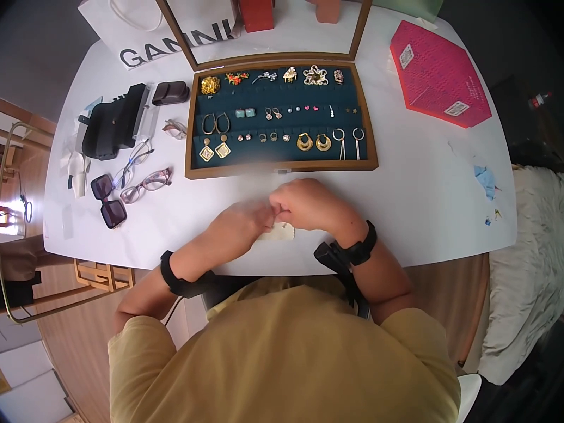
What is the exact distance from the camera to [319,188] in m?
0.312

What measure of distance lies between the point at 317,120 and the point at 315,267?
0.270 metres

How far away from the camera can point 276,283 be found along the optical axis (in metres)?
0.448

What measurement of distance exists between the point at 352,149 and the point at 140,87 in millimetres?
511

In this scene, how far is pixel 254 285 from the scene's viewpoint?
46.0 cm

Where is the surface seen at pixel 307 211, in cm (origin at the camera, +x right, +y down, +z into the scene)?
(3.5, 0.0, 29.8)

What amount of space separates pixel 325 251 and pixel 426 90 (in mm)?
373

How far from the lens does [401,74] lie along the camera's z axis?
1.284ft

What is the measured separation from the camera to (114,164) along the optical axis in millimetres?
399

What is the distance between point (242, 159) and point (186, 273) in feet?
0.721

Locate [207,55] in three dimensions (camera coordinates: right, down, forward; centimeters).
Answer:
(-17.3, -37.7, 39.6)

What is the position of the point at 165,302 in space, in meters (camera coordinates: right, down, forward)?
(-0.184, 0.146, 0.286)

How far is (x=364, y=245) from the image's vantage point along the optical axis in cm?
30.1

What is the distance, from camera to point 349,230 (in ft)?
0.961

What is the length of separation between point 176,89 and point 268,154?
0.831ft

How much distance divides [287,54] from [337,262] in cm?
41.3

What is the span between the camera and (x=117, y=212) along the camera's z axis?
1.261ft

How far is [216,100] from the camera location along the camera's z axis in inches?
14.91
